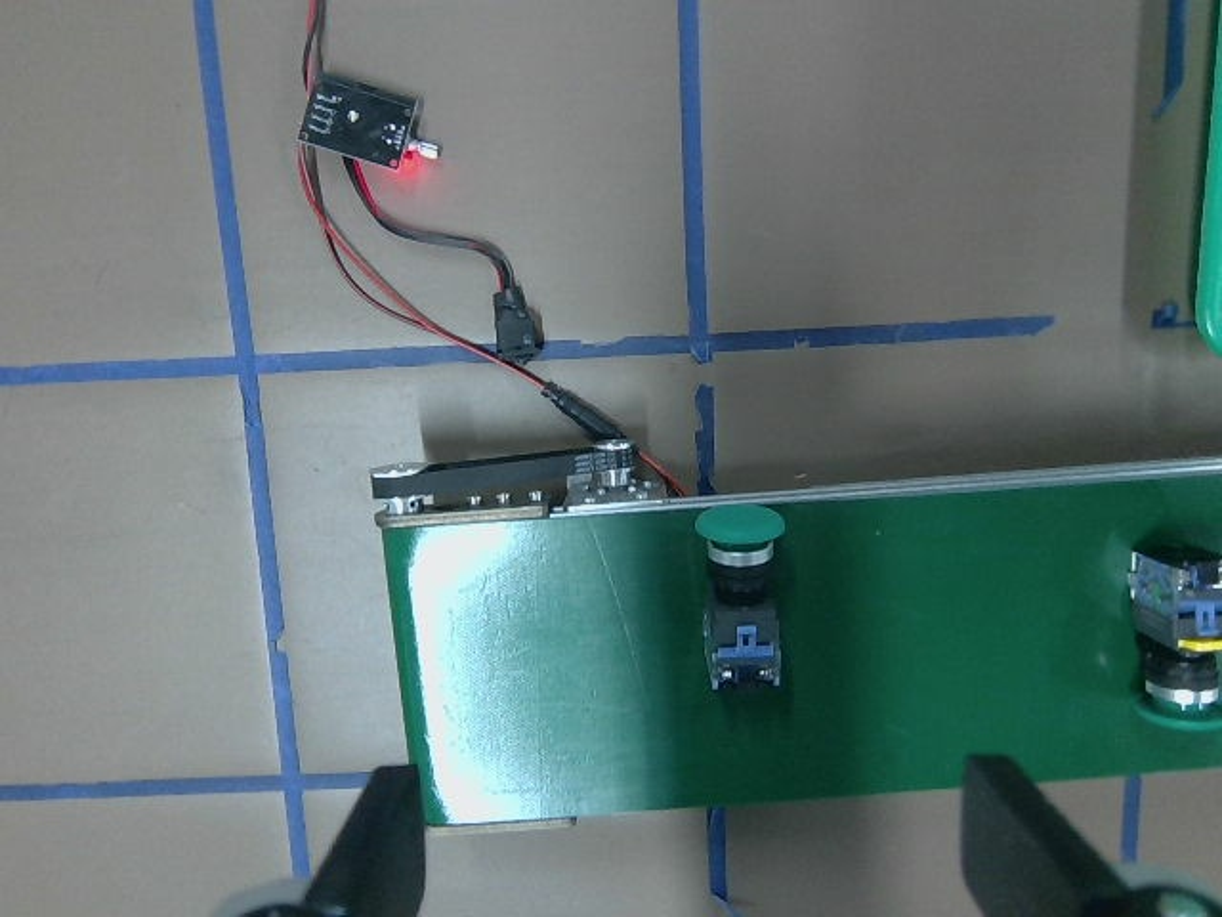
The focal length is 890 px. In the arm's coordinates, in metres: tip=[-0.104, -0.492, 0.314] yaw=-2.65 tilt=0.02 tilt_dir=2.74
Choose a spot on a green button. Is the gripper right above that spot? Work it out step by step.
Green button: at (732, 526)
Where the gripper would land: (640, 518)
Error right in the picture ≈ 0.041 m
Error up in the picture ≈ -0.002 m
Picture right, in the arm's axes = (cos(yaw), sin(yaw)) = (cos(-2.65), sin(-2.65)) = (-0.882, -0.472)
Picture up, in the arm's axes = (-sin(yaw), cos(yaw)) = (0.472, -0.882)
Move = error right × picture right + error up × picture up = 0.041 × (-0.882, -0.472) + (-0.002) × (0.472, -0.882) = (-0.037, -0.018) m
Goal = tip + move = (-0.104, -0.492) + (-0.037, -0.018) = (-0.141, -0.510) m
Distance to move = √((-0.037)² + (-0.018)²) = 0.041 m
Lined up (within 0.02 m)? 0.041 ≥ 0.02, so no
